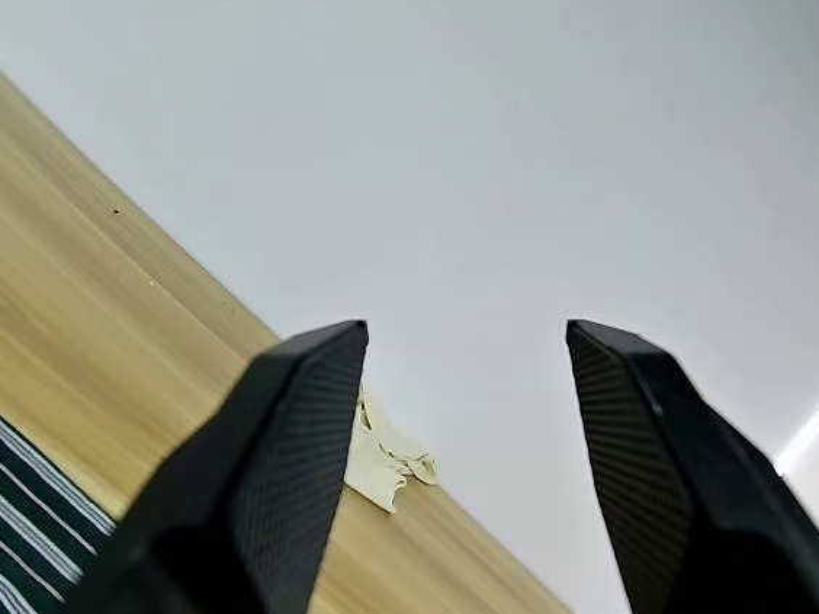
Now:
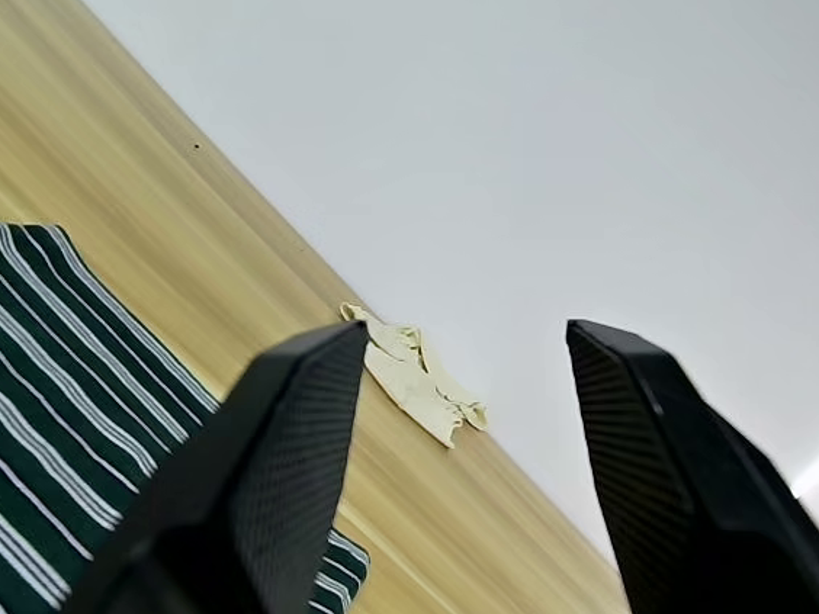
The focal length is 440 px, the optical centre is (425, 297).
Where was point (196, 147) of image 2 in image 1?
[115, 212]
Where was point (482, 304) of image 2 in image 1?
[423, 355]
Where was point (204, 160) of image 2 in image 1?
[122, 225]
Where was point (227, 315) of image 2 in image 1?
[134, 403]
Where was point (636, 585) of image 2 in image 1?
on the gripper
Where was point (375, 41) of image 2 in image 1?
[301, 102]
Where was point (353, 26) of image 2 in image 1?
[278, 89]
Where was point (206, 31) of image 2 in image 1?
[124, 94]
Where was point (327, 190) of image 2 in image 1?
[258, 249]
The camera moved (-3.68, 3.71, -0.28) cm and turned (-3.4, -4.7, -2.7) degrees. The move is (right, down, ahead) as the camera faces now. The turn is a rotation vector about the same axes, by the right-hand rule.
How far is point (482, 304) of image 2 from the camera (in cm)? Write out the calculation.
Same point in image 1: (423, 355)
Lens distortion: small
With the camera's turn undone = (423, 355) rotated by (3.4, 4.7, 2.7) degrees = (457, 329)
Disparity in x = 457 - 482 = -25 px
Pixels from centre = 457 - 425 = 32 px
Depth = (focal length * move right - pixels from centre * move ahead) / disparity = (440 * (-3.68) - 32 * (-0.28)) / (-25) = (-1619.2 - (-8.96)) / (-25) = -1610.24 / (-25) = 64.4 cm
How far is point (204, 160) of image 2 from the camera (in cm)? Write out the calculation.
Same point in image 1: (122, 225)
Lens distortion: small
With the camera's turn undone = (122, 225) rotated by (3.4, 4.7, 2.7) degrees = (173, 189)
Disparity in x = 173 - 204 = -31 px
Pixels from centre = 173 - 425 = -252 px
Depth = (focal length * move right - pixels from centre * move ahead) / disparity = (440 * (-3.68) - (-252) * (-0.28)) / (-31) = (-1619.2 - 70.56) / (-31) = -1689.76 / (-31) = 54.5 cm
